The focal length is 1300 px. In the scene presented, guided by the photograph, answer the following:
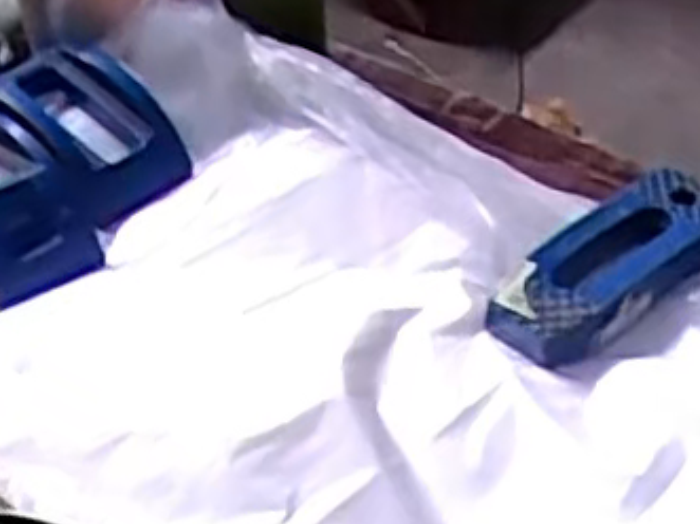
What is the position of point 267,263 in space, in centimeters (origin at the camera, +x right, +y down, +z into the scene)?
(-4.0, 0.1, 62.2)

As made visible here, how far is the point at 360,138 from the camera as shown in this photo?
0.654 metres

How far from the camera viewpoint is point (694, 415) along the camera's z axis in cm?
52.6

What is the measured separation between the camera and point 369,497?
48.2 cm

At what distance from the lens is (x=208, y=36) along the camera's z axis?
0.691 m

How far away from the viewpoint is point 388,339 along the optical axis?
56.0cm

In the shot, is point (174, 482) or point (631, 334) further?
point (631, 334)

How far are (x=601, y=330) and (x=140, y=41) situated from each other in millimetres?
304

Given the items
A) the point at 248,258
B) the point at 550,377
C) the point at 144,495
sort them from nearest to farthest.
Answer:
the point at 144,495 → the point at 550,377 → the point at 248,258

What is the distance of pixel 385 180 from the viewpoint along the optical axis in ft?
2.097

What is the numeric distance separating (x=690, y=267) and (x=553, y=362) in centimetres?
8.7

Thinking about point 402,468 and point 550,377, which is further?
point 550,377

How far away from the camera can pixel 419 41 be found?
2.259m

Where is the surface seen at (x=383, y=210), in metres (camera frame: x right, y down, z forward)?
(0.016, -0.025, 0.629)

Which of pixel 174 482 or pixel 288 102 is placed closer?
pixel 174 482

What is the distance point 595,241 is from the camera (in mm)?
591

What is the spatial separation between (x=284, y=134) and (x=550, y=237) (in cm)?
15.8

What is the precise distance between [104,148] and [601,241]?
0.270 metres

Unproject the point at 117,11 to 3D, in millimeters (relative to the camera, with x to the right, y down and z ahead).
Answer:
(-128, -137, 710)

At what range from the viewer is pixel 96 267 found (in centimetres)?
61.7

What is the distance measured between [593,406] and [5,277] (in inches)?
10.70

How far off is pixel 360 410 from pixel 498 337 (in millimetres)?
91

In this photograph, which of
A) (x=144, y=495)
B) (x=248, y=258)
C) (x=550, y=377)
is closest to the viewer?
(x=144, y=495)
